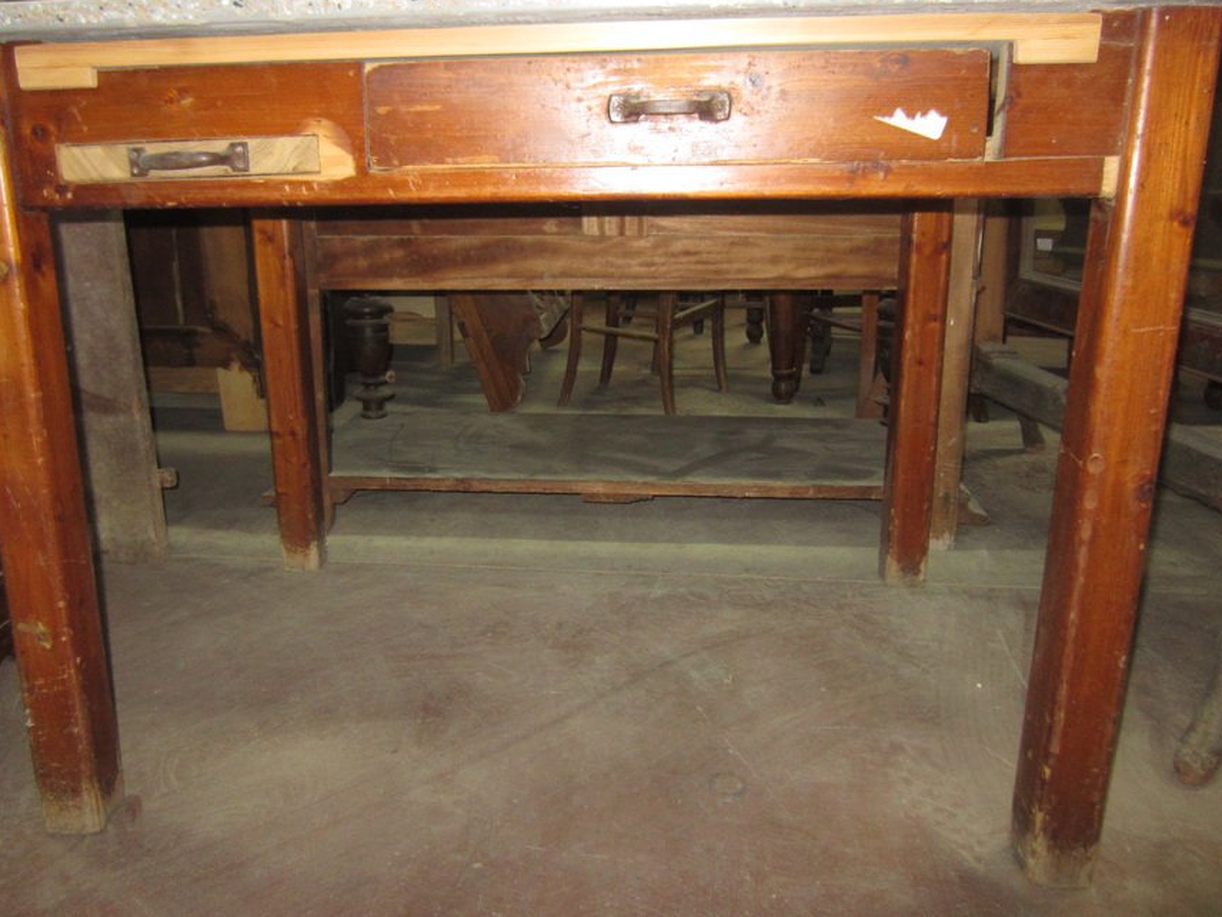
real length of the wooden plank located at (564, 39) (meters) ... 0.91
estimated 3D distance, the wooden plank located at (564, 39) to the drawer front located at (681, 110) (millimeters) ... 115
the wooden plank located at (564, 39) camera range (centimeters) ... 84
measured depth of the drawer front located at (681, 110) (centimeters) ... 84
